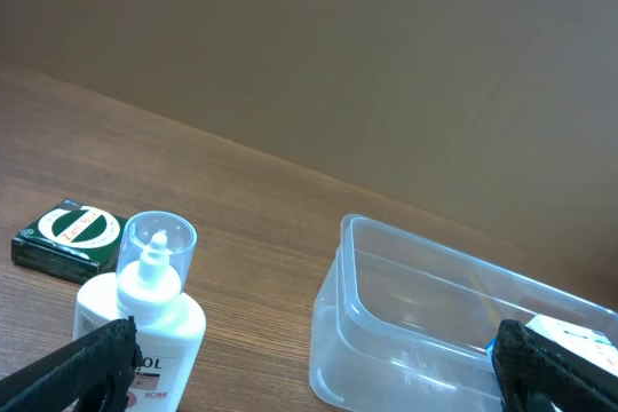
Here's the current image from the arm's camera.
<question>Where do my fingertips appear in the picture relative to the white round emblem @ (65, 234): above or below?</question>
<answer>Below</answer>
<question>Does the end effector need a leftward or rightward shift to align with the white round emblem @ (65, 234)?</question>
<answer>Left</answer>
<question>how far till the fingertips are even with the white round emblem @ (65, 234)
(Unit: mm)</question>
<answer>172 millimeters</answer>
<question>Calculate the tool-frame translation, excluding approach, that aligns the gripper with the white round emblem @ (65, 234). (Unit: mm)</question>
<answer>Left 191 millimeters, then down 70 millimeters</answer>
